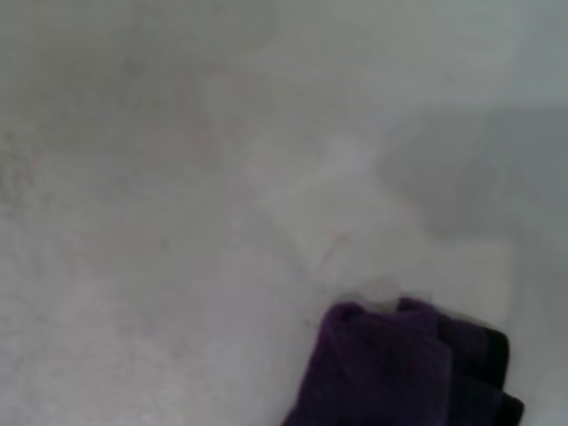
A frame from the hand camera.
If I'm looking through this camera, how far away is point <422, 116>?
25.9cm
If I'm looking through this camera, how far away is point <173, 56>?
25.6cm
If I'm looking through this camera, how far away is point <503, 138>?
26.0cm
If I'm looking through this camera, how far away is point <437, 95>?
26.2cm
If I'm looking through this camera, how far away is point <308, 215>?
24.7cm
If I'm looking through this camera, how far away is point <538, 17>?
27.5cm
